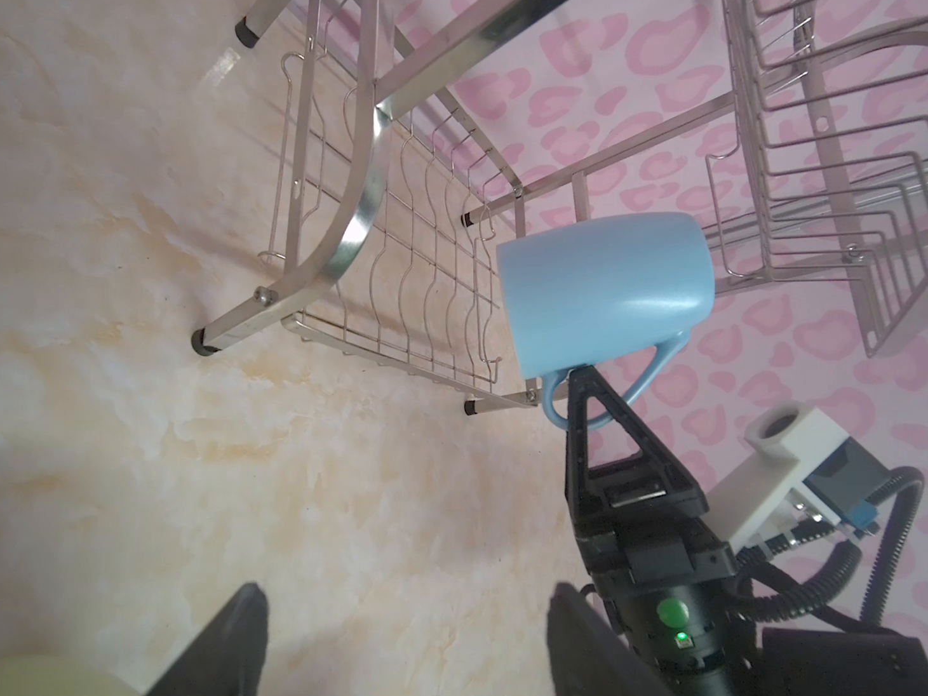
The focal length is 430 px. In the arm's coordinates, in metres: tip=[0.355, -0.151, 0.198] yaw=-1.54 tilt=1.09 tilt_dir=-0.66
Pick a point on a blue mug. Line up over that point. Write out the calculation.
Blue mug: at (608, 283)
Going straight down, the gripper lands at: (100, 551)
Gap right in the image ≈ 0.151 m
Gap up in the image ≈ 0.124 m
Image right, in the arm's axes = (cos(yaw), sin(yaw)) = (cos(-1.54), sin(-1.54)) = (0.031, -1.000)
Image up, in the arm's axes = (-sin(yaw), cos(yaw)) = (1.000, 0.031)
Move = gap right × image right + gap up × image up = 0.151 × (0.031, -1.000) + 0.124 × (1.000, 0.031) = (0.129, -0.147) m
Target = tip + move = (0.355, -0.151) + (0.129, -0.147) = (0.484, -0.298) m
Distance to move = √(0.129² + (-0.147)²) = 0.196 m
Already lined up (within 0.02 m)? 0.196 ≥ 0.02, so no
